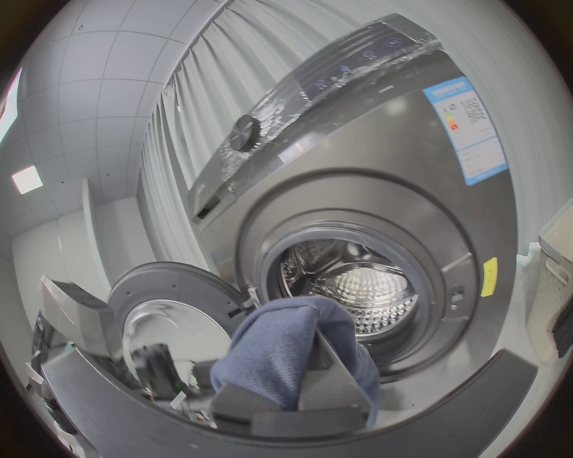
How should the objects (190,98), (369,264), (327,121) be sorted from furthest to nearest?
(190,98), (369,264), (327,121)

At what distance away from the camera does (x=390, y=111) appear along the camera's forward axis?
118mm

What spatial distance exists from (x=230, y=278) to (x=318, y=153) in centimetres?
35.2

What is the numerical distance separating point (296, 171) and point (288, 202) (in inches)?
1.93

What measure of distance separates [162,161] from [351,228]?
2.002 meters

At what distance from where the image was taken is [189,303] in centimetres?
28.6

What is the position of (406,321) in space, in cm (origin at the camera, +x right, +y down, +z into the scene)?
(23.3, 18.3, 22.6)

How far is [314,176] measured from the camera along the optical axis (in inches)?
7.51

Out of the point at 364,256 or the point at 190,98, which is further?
the point at 190,98

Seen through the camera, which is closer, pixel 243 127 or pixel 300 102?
pixel 300 102

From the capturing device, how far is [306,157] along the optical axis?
184 mm

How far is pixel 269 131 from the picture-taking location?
19.1 centimetres

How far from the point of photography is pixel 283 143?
7.55 inches

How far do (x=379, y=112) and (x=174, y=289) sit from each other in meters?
0.456

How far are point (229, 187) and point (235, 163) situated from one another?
4.8cm

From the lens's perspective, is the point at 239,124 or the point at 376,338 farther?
the point at 376,338

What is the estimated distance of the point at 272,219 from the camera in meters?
0.256

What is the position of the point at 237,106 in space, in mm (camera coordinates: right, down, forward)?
(-324, -801, 830)

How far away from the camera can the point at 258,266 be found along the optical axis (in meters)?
0.305

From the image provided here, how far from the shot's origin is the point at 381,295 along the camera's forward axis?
45.2 cm

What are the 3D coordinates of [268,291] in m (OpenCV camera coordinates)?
(-0.040, 0.135, 0.317)

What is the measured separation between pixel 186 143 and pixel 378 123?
63.92 inches

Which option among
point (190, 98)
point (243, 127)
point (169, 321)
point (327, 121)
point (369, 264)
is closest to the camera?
point (327, 121)
